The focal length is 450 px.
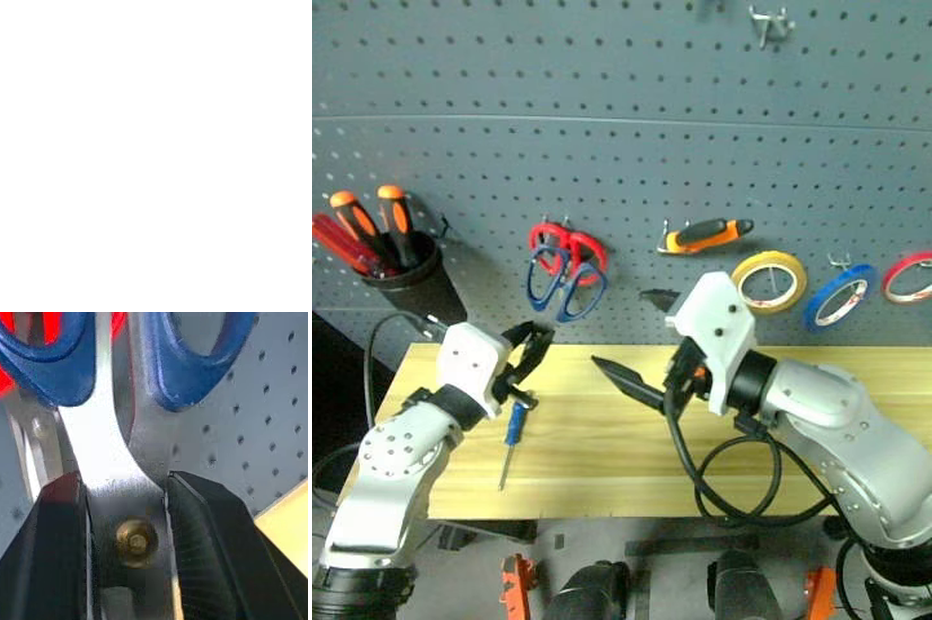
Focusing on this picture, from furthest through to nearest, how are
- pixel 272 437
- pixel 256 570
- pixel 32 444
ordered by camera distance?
1. pixel 272 437
2. pixel 32 444
3. pixel 256 570

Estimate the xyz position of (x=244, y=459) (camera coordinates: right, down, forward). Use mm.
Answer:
(56, -5, 290)

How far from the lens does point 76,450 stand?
0.093 meters

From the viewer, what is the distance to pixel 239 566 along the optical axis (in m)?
0.071

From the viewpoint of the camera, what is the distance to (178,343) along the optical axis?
3.88 inches

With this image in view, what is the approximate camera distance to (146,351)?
3.83 inches

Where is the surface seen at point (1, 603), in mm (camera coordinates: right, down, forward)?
(-22, 20, 64)

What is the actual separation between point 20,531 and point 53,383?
0.031m

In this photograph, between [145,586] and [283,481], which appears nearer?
[145,586]

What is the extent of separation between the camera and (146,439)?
0.322ft

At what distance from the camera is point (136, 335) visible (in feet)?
0.322

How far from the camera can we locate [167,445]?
10.0cm

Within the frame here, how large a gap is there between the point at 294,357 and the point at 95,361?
0.209 meters

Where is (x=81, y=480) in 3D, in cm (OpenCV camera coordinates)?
(-1.5, 0.3, 9.5)

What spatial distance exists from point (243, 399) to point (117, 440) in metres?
0.182

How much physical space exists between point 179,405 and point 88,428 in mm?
21

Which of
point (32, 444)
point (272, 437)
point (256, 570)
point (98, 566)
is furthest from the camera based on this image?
point (272, 437)

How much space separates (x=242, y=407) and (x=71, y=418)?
190 millimetres

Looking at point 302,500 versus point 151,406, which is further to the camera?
point 302,500

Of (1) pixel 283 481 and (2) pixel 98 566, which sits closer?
(2) pixel 98 566

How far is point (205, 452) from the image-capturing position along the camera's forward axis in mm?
268

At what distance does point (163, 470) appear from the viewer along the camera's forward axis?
3.92 inches
